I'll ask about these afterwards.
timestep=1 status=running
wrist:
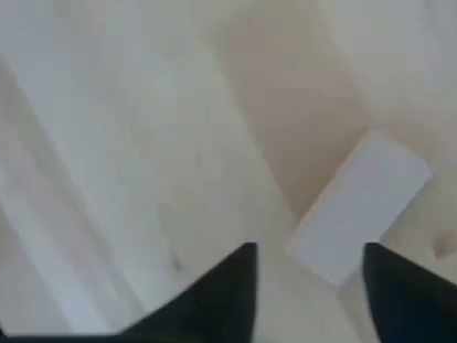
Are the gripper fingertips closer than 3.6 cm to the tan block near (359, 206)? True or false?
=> false
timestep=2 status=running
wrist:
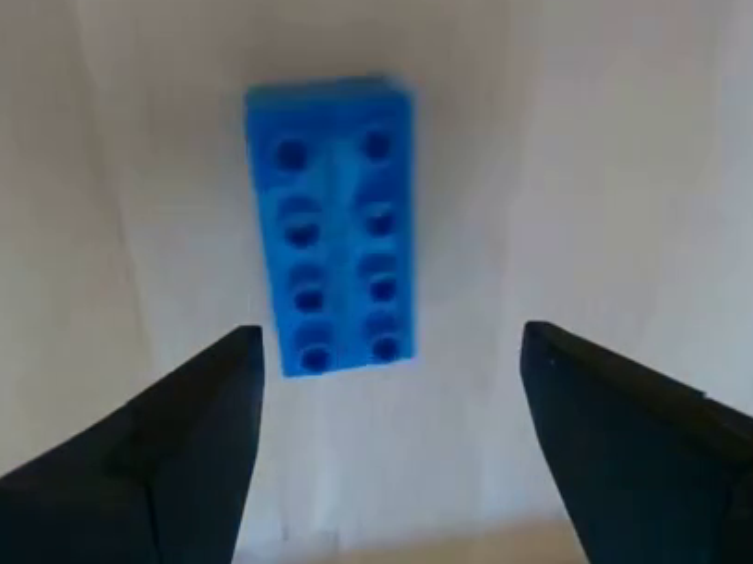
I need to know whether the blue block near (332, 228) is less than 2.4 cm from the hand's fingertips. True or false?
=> false
